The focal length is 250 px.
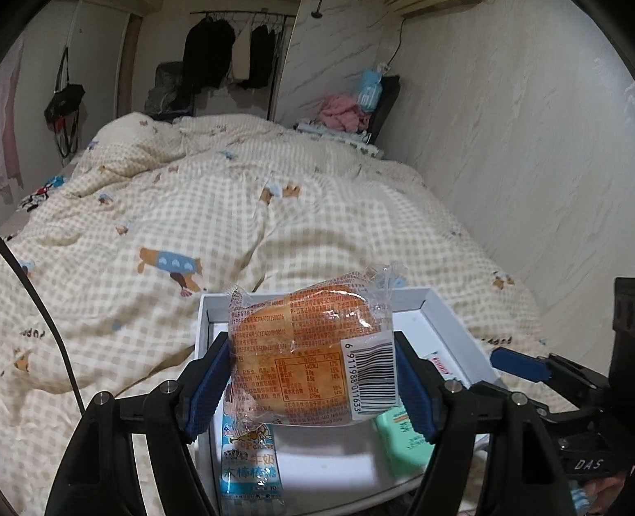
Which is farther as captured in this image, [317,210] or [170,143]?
[170,143]

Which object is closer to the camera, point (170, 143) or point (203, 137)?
point (170, 143)

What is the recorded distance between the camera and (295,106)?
171.6cm

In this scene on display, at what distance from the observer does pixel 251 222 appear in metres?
0.32

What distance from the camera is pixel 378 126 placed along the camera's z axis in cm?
141.2

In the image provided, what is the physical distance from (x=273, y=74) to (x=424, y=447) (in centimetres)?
227.0

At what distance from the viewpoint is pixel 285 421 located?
0.299 feet

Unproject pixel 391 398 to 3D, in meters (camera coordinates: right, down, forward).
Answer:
(0.031, 0.058, 0.089)

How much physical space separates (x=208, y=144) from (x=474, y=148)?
97.2cm

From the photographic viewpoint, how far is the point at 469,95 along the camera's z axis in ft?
2.34

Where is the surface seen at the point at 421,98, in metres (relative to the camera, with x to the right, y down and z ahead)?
(0.543, -0.839, 1.039)

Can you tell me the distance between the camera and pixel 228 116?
92.2 centimetres

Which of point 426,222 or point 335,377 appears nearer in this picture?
point 335,377

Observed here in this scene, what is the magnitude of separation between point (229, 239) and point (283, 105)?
6.066 feet

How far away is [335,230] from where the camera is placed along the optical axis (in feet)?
1.00

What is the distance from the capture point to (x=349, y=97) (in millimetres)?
1278

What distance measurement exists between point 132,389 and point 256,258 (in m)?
0.19

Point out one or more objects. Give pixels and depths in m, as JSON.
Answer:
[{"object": "wrapped orange bun", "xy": [308, 339], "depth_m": 0.093}, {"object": "white box", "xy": [419, 296], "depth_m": 0.292}]
